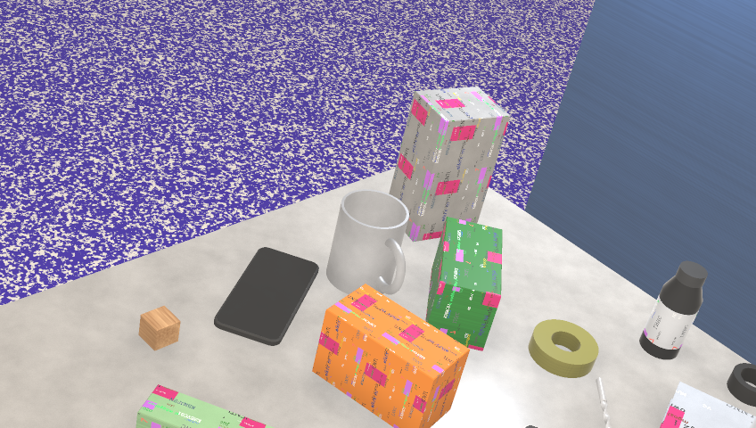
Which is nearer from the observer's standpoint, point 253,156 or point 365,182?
point 365,182

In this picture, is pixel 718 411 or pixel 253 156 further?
pixel 253 156

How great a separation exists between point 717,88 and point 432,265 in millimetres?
523

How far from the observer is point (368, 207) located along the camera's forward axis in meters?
1.156

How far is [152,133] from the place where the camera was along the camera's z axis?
256.1 cm

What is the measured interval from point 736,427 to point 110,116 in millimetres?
1899

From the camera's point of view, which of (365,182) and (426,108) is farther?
(365,182)

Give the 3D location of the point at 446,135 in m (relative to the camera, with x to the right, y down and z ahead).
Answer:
(0.075, -0.087, 1.166)

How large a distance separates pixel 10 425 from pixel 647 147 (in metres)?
1.002

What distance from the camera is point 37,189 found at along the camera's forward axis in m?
2.278

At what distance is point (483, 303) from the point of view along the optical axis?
1.069 meters

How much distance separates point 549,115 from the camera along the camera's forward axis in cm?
308.8

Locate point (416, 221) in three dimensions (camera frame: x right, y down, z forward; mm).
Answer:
(45, 9, 1230)

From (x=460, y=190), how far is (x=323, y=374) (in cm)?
31.8

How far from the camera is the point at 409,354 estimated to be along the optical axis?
952 millimetres

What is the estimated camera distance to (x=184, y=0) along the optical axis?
10.609ft

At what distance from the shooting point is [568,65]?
3420 millimetres
